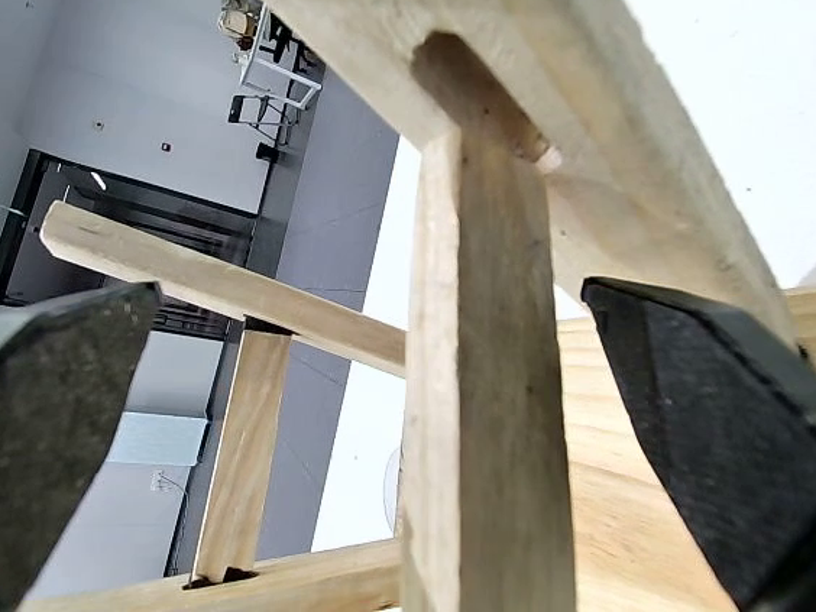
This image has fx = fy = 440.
depth order the wooden bar at pixel 229,533 vs the wooden leg at pixel 486,528 - farther: the wooden bar
the wooden bar at pixel 229,533 real width: 2.2 cm
